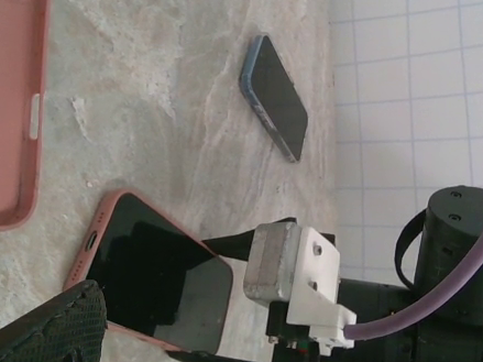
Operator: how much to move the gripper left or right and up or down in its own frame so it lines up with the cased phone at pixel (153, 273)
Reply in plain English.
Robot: To line the gripper up with the cased phone at pixel (153, 273) in its own frame, it should move 8.7 cm to the left and 11.8 cm down.
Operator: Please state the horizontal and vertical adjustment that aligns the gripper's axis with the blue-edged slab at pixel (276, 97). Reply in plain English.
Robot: The gripper should go 1.6 cm to the left and 8.3 cm down.
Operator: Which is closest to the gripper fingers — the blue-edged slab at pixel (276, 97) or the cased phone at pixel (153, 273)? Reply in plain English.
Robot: The cased phone is nearest.
